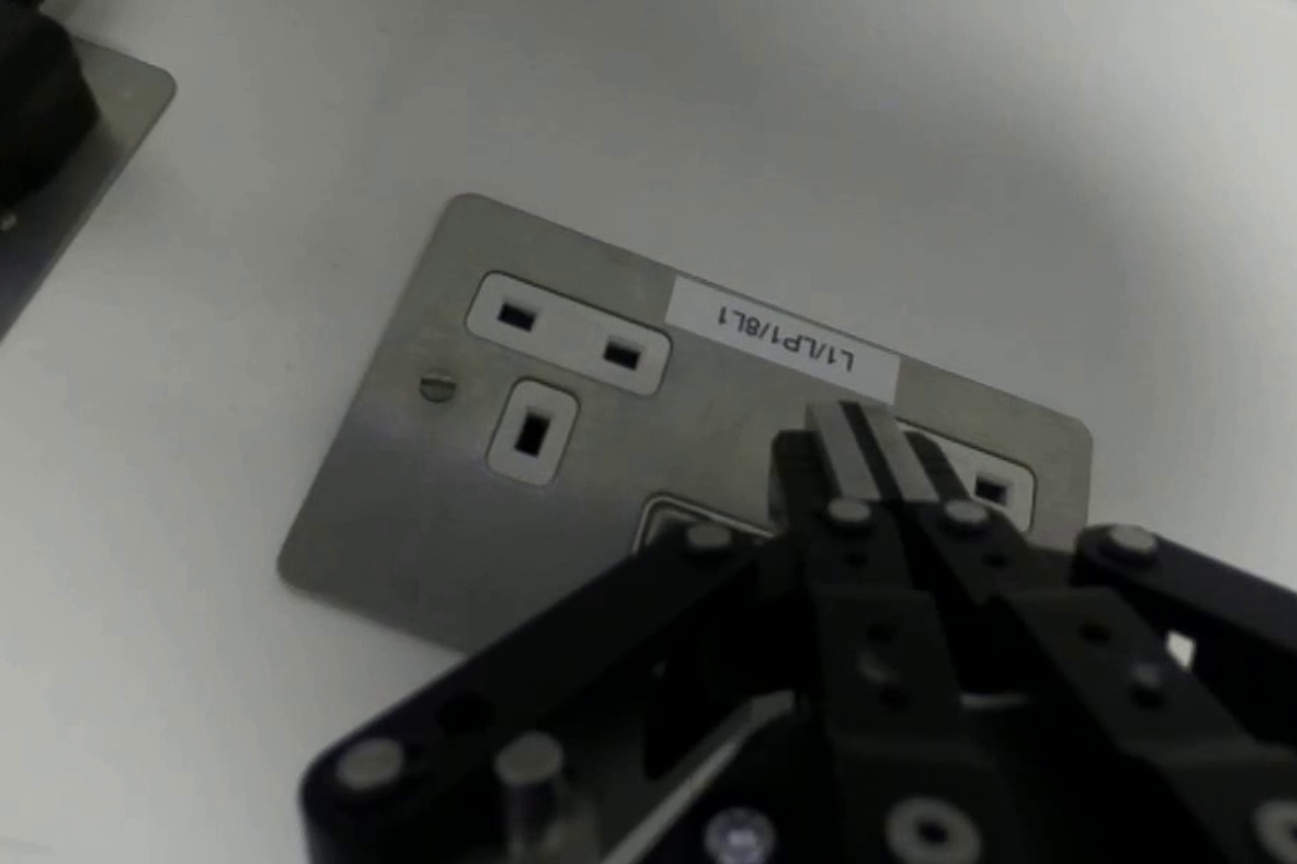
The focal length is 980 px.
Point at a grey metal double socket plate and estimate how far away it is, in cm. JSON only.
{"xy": [434, 544], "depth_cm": 17.2}
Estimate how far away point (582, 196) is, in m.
0.21
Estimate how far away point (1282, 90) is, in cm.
27.7
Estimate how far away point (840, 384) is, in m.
0.20
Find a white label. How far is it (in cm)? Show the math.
Position in the image: (796, 344)
Edge pixels: (671, 299), (897, 380)
Span in pixels = √((897 − 671)² + (380 − 299)²) = 240 px
Actual span ≈ 5.1 cm
Depth = focal length × actual span / span in pixels = 980 × 5.1 / 240 = 20.8 cm
